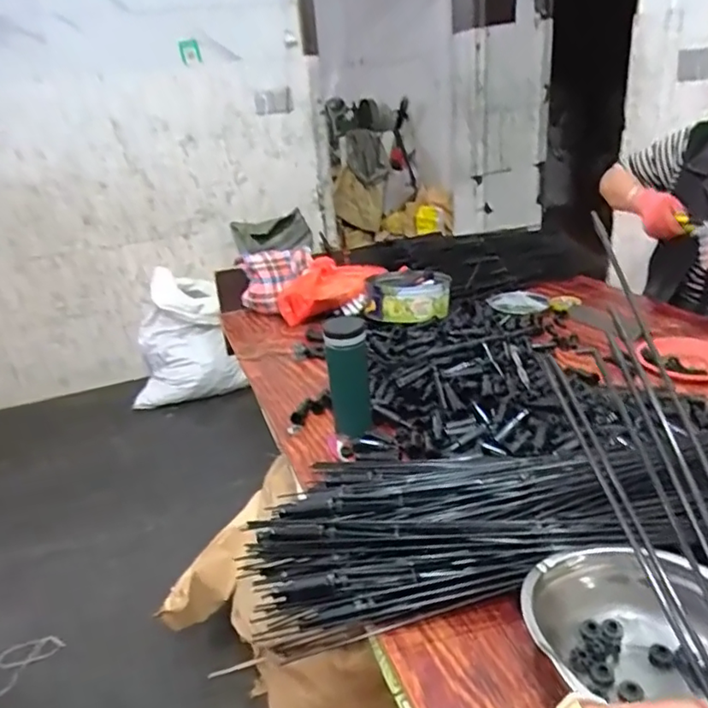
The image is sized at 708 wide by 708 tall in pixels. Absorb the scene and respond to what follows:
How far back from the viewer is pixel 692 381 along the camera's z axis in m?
0.962

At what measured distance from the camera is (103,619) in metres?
1.674

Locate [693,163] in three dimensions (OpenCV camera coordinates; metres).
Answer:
(0.848, -0.476, 1.428)

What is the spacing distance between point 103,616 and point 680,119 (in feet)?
9.227

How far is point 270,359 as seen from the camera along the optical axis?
123.6 cm

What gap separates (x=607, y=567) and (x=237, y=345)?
0.950m

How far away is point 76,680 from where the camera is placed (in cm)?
151.3

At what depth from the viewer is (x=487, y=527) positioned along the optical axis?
2.022 feet

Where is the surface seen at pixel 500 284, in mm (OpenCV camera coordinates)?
(382, -181, 1487)

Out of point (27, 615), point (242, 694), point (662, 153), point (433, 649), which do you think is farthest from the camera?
point (27, 615)

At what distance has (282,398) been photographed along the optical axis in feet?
3.496

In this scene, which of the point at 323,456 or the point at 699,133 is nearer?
the point at 323,456

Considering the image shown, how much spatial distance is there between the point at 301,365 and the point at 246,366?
13.1 centimetres

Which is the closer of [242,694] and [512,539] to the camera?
[512,539]

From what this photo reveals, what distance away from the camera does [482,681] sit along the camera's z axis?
521mm

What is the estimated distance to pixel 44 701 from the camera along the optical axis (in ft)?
4.814

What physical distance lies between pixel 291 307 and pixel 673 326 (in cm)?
86.4

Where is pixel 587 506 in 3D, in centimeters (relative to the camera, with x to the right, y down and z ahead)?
(24.3, 15.9, 59.5)

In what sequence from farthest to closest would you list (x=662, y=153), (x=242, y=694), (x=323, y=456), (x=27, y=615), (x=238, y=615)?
1. (x=27, y=615)
2. (x=662, y=153)
3. (x=242, y=694)
4. (x=238, y=615)
5. (x=323, y=456)

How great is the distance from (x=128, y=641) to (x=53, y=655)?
20.0 cm

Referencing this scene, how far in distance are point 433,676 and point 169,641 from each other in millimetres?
1283

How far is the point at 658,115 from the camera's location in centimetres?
242.8
